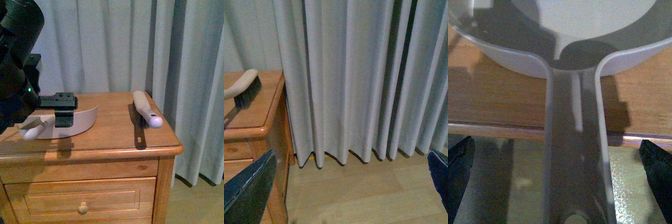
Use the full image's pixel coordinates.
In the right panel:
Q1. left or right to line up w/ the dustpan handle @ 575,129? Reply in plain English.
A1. For alignment with the dustpan handle @ 575,129, the direction of travel is right.

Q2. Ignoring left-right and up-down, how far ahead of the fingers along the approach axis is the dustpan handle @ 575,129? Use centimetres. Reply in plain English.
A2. Depth-wise, along the approach, the dustpan handle @ 575,129 lies in front of the fingers by 1.4 centimetres.

